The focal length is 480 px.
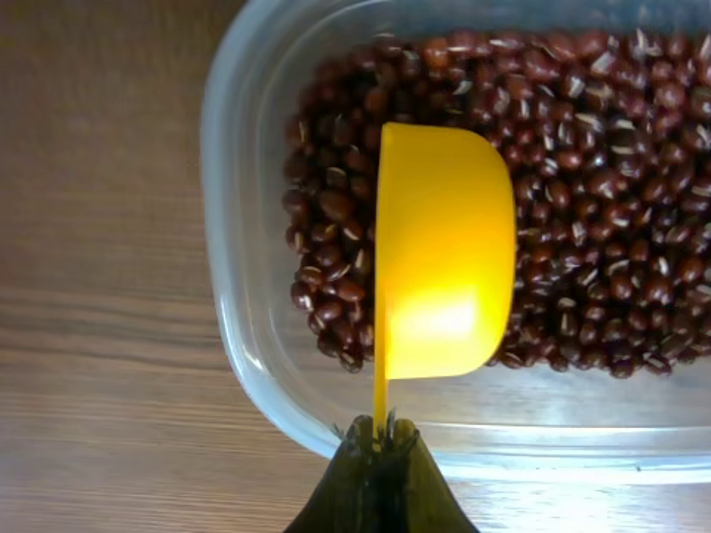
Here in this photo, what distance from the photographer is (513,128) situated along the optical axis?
12.0 centimetres

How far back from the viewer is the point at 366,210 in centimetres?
12.6

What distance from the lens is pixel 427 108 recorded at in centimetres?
12.2

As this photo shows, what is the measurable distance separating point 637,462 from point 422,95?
0.584ft

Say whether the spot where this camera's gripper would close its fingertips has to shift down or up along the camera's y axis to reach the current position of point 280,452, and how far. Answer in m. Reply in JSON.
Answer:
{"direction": "down", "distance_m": 0.045}

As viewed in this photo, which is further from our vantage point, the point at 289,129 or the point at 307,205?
the point at 289,129

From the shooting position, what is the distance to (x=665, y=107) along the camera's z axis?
11.7cm

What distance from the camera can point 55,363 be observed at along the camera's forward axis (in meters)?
0.205

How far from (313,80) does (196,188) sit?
58 millimetres

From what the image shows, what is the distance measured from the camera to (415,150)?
11.2cm

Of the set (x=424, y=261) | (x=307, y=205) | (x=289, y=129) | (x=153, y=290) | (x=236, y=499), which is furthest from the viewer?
(x=236, y=499)

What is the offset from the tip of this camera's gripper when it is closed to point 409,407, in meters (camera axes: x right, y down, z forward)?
(0.016, 0.023, 0.101)

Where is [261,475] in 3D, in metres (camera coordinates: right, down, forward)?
(-0.041, 0.091, 0.212)

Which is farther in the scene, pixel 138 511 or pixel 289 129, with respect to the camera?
pixel 138 511

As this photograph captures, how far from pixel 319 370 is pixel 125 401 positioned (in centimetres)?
8.4

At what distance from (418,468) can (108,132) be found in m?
0.162

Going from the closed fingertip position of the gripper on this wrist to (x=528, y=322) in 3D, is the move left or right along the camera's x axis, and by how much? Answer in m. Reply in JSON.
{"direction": "right", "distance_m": 0.044}

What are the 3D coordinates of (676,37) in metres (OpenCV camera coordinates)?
(0.079, -0.056, 0.111)

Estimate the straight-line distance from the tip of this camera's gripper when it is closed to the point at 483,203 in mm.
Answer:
56

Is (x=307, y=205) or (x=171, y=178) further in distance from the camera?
(x=171, y=178)

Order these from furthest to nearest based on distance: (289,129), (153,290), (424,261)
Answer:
1. (153,290)
2. (289,129)
3. (424,261)

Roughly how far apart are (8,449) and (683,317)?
0.887ft

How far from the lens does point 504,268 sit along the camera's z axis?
0.109 m

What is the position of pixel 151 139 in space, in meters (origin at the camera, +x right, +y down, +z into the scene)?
(-0.072, -0.045, 0.175)

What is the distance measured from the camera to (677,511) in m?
0.199

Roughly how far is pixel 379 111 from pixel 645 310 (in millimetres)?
94

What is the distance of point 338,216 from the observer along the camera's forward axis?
0.126 metres
